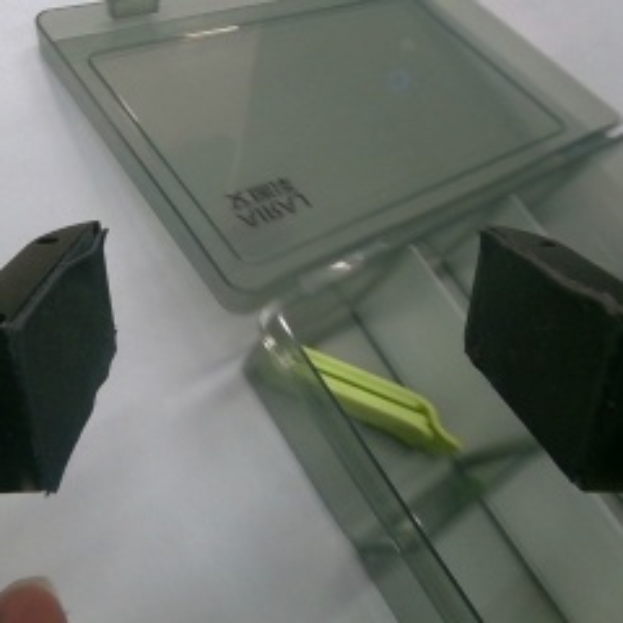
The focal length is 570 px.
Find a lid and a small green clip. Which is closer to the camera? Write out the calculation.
Lid: pixel (310, 123), depth ≈ 22.9 cm
Small green clip: pixel (377, 401), depth ≈ 16.8 cm
Compare the depths: 16.8 < 22.9
Closer: small green clip
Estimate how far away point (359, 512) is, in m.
0.150
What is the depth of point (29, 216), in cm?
17.6
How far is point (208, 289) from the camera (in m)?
0.184
